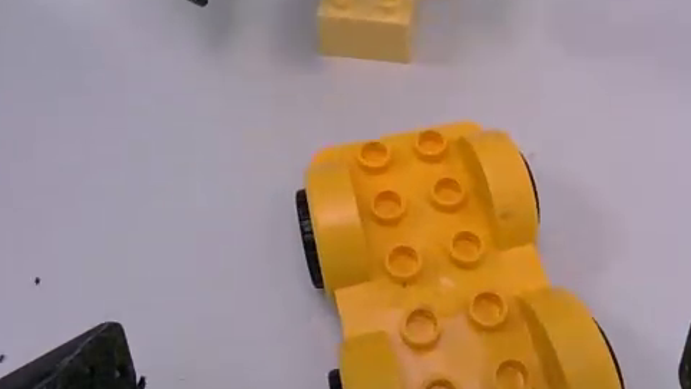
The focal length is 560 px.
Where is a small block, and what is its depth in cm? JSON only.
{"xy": [370, 9], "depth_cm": 19.4}
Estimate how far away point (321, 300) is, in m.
0.154
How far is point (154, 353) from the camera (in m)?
0.145
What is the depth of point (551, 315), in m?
0.126
